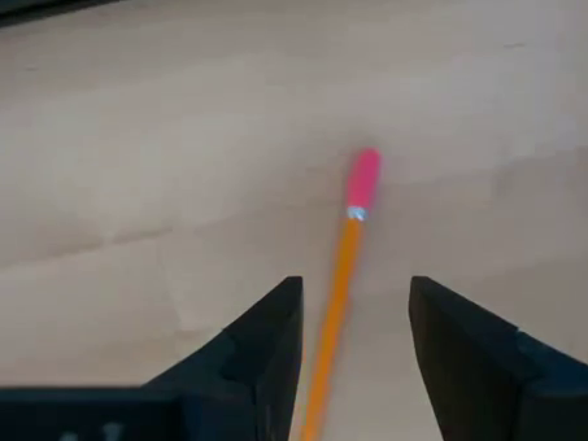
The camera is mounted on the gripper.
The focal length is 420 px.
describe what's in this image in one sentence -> A pencil with an eraser tip lies on a pale wood-look surface between two dark gripper fingers.
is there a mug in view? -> No, there's no mug in view.
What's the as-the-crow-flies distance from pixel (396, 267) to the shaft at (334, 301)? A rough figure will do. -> approx. 3 centimeters
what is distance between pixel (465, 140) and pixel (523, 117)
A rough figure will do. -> approx. 3 centimeters
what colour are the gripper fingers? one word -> Black
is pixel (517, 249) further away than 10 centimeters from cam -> yes
